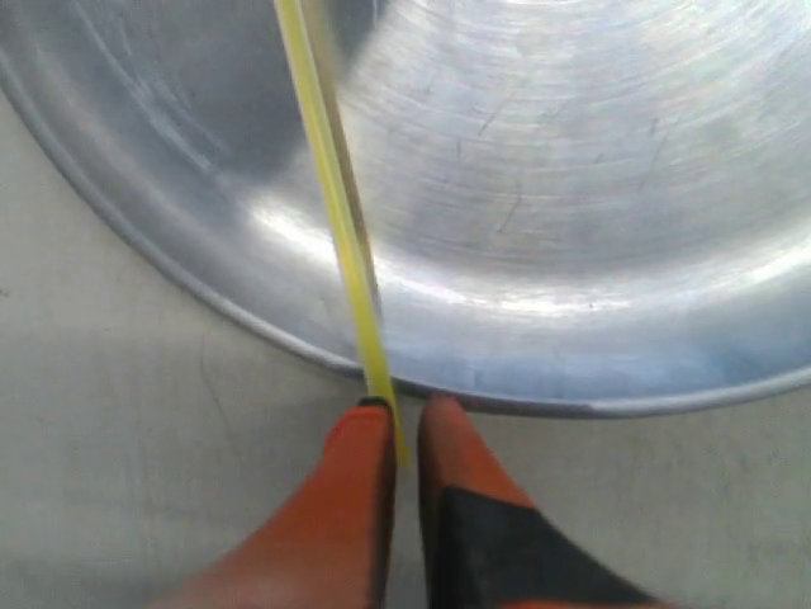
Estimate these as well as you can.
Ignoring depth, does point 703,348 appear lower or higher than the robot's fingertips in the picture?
higher
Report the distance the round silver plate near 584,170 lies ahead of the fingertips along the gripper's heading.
approx. 1.1 inches
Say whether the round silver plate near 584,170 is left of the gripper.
no
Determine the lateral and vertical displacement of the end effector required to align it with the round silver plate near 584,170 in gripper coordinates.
1.4 inches to the right, 1.8 inches up
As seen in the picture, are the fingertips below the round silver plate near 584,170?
yes
